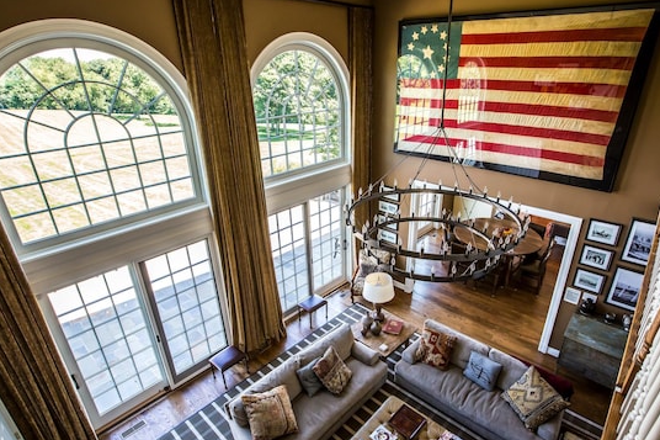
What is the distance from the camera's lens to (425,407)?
4.78 metres

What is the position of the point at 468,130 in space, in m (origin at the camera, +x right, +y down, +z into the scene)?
(2.06, -1.33, 5.48)

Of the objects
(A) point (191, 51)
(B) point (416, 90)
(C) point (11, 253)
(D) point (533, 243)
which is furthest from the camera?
(D) point (533, 243)

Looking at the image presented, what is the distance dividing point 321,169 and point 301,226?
102cm

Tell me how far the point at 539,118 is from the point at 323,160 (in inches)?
131

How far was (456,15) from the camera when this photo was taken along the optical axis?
17.0 feet

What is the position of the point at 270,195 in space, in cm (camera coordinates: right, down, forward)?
(-87, -36, 564)

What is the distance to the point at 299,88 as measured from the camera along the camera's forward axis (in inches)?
227

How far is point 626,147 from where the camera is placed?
4243 mm

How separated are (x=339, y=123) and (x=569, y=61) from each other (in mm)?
3458

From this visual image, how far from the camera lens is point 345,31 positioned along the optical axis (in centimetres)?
595

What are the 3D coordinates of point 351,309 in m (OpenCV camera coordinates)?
(0.41, 1.65, 6.79)

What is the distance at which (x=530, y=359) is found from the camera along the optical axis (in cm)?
552

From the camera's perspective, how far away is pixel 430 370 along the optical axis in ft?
16.0

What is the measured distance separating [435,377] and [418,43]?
486 centimetres

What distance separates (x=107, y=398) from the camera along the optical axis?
188 inches

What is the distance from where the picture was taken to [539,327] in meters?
6.22

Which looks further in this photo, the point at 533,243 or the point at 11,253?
the point at 533,243

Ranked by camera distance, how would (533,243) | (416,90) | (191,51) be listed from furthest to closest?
(533,243) > (416,90) > (191,51)

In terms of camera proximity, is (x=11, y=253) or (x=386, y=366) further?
(x=386, y=366)

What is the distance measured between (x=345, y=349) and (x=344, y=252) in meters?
2.62

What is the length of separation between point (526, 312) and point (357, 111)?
15.6 ft

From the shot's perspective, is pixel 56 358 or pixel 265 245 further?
pixel 265 245
